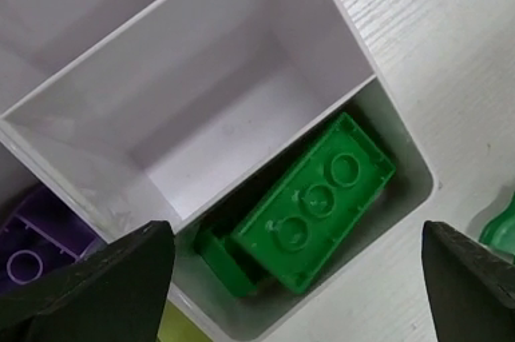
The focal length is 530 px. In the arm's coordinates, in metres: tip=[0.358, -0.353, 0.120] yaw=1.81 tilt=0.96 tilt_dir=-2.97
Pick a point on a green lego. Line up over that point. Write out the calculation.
Green lego: at (312, 209)
Spot straight below the gripper: (289, 229)
Gap right in the picture ≈ 0.009 m
Gap up in the picture ≈ 0.006 m
Picture right, in the arm's axes = (cos(yaw), sin(yaw)) = (cos(1.81), sin(1.81)) = (-0.237, 0.972)
Picture up, in the arm's axes = (-sin(yaw), cos(yaw)) = (-0.972, -0.237)
Move = gap right × picture right + gap up × picture up = 0.009 × (-0.237, 0.972) + 0.006 × (-0.972, -0.237) = (-0.008, 0.007) m
New position = tip + move = (0.358, -0.353) + (-0.008, 0.007) = (0.350, -0.346) m
Distance to move = √((-0.008)² + 0.007²) = 0.011 m
Lined up before moving (within 0.02 m)? 0.011 < 0.02, so yes
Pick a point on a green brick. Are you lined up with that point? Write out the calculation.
Green brick: at (511, 234)
Spot straight below the gripper: (289, 229)
Gap right in the picture ≈ 0.110 m
Gap up in the picture ≈ -0.006 m
Picture right, in the arm's axes = (cos(yaw), sin(yaw)) = (cos(1.81), sin(1.81)) = (-0.237, 0.972)
Picture up, in the arm's axes = (-sin(yaw), cos(yaw)) = (-0.972, -0.237)
Move = gap right × picture right + gap up × picture up = 0.110 × (-0.237, 0.972) + (-0.006) × (-0.972, -0.237) = (-0.020, 0.108) m
New position = tip + move = (0.358, -0.353) + (-0.020, 0.108) = (0.338, -0.245) m
Distance to move = √((-0.020)² + 0.108²) = 0.110 m
Lined up (within 0.02 m)? 0.110 ≥ 0.02, so no
